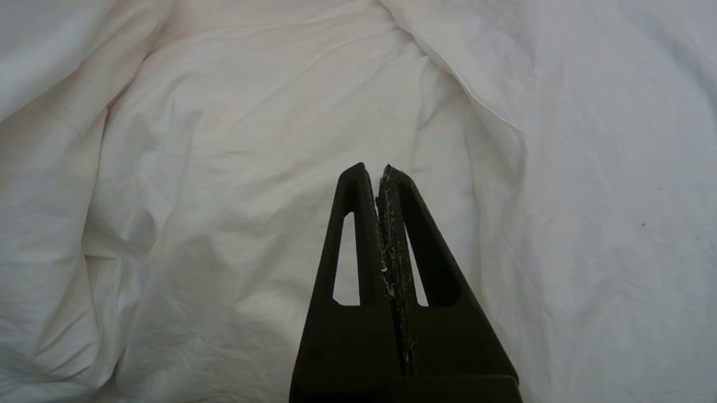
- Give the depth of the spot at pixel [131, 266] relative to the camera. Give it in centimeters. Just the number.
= 37.8
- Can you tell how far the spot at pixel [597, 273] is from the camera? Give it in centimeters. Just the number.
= 26.5
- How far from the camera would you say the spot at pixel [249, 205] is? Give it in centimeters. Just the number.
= 29.9
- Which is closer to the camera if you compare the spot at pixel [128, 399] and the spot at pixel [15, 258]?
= spot at pixel [15, 258]
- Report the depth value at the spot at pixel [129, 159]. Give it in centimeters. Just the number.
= 35.4
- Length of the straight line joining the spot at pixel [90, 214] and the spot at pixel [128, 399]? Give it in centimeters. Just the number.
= 19.2
